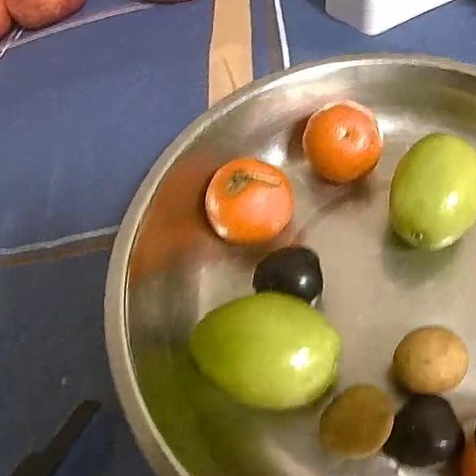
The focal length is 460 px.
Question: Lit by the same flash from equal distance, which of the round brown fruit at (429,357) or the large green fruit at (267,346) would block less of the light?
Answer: the round brown fruit

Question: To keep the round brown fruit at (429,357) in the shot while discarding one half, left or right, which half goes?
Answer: left

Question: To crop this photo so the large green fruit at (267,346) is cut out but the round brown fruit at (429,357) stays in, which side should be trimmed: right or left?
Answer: left

